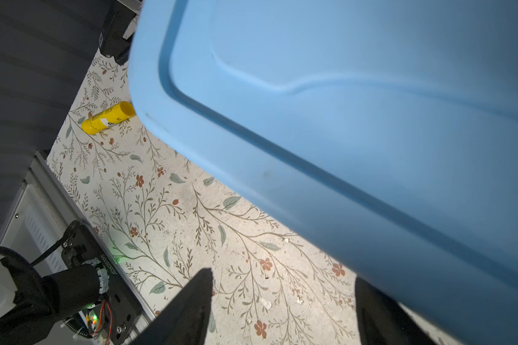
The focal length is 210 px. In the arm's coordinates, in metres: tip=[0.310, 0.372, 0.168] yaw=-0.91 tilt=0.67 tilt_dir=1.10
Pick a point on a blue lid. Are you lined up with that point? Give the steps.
Blue lid: pixel (271, 61)
Spot straight below the gripper: (325, 225)
Gap right in the picture ~ 0.008 m (as if seen from straight overhead; perspective puts the point's pixel left of the landing spot)
Gap up in the picture ~ 0.077 m
Picture right, in the arm's axes = (cos(yaw), sin(yaw)) = (cos(-0.91), sin(-0.91)) = (0.614, -0.790)
Picture up, in the arm's axes = (-sin(yaw), cos(yaw)) = (0.790, 0.614)
Move = gap right * picture right + gap up * picture up = 0.008 * (0.614, -0.790) + 0.077 * (0.790, 0.614) = (0.066, 0.041) m
New position = tip + move = (0.310, 0.372) + (0.066, 0.041) = (0.376, 0.413) m
Distance to move = sqrt(0.066**2 + 0.041**2) = 0.078 m
Lined up (within 0.02 m)? 0.078 >= 0.02, so no
